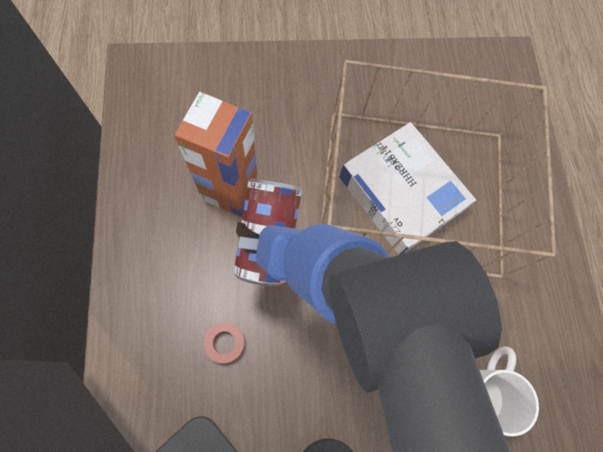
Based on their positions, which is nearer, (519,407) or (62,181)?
(519,407)

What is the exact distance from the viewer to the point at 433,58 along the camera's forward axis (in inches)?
33.49

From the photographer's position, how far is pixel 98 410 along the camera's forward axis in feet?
1.822

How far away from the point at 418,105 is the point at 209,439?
639 mm

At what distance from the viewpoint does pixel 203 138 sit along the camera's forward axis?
535 millimetres

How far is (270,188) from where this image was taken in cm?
52.4

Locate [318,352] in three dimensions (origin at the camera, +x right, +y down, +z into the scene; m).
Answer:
(0.025, 0.188, 0.681)

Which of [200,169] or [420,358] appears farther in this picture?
[200,169]

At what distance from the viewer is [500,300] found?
71.9 cm

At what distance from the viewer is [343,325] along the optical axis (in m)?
0.267

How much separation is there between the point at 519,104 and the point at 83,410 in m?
0.836

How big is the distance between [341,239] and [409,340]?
111mm

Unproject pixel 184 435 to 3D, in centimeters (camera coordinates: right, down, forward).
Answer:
(-16.1, 28.8, 62.9)

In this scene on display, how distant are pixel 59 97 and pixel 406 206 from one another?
69.4cm

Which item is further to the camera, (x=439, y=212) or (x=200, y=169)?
(x=439, y=212)

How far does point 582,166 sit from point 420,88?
1.104 meters

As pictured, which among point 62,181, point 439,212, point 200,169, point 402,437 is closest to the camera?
point 402,437

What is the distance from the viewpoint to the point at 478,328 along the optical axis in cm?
23.5

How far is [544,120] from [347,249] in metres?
0.487

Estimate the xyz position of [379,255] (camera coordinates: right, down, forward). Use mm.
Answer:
(51, 19, 297)

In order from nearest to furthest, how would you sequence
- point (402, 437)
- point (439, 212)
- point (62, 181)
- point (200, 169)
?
point (402, 437)
point (200, 169)
point (439, 212)
point (62, 181)

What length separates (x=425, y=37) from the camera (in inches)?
68.74

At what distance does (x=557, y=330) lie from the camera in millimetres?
710
